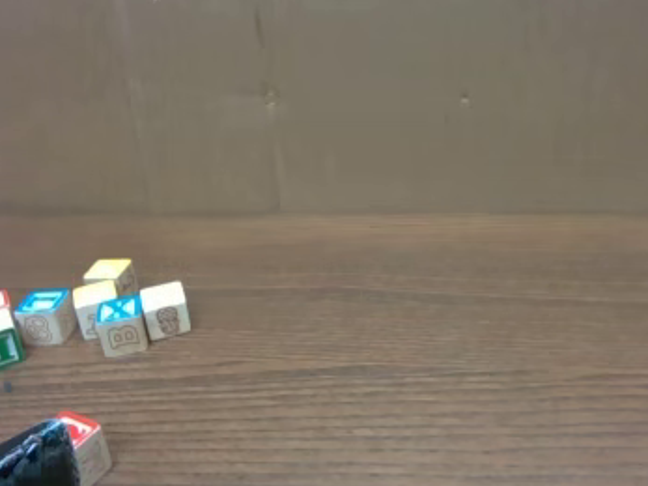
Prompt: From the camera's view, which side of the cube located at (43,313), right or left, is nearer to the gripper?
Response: Right.

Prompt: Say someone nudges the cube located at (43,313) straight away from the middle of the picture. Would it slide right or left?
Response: Left.

